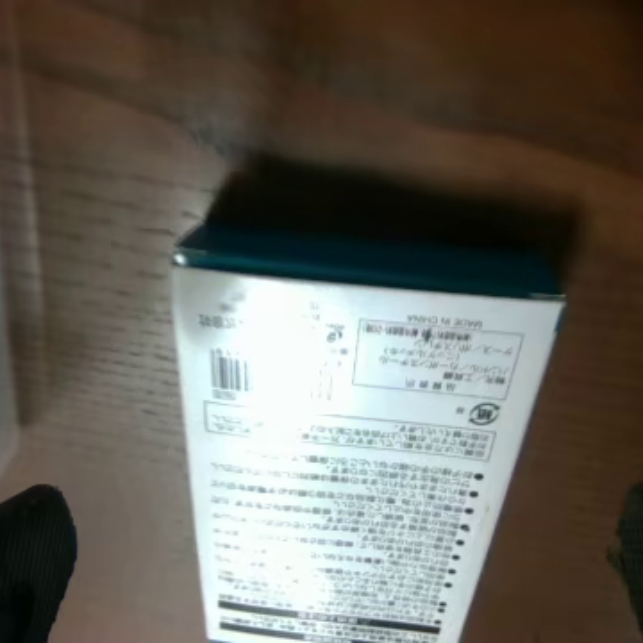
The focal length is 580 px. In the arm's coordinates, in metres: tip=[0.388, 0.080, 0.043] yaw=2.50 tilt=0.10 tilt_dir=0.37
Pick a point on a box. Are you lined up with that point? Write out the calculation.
Box: at (365, 345)
Where the gripper would land: (342, 405)
Offset right in the picture ≈ 0.004 m
Offset up in the picture ≈ 0.016 m
Picture right, in the arm's axes = (cos(yaw), sin(yaw)) = (cos(2.50), sin(2.50)) = (-0.801, 0.598)
Picture up, in the arm's axes = (-sin(yaw), cos(yaw)) = (-0.598, -0.801)
Move = offset right · picture right + offset up · picture up = 0.004 · (-0.801, 0.598) + 0.016 · (-0.598, -0.801) = (-0.013, -0.010) m
New position = tip + move = (0.388, 0.080) + (-0.013, -0.010) = (0.375, 0.070) m
Length of the move = √((-0.013)² + (-0.010)²) = 0.016 m
Lined up (within 0.02 m)? 0.016 < 0.02, so yes
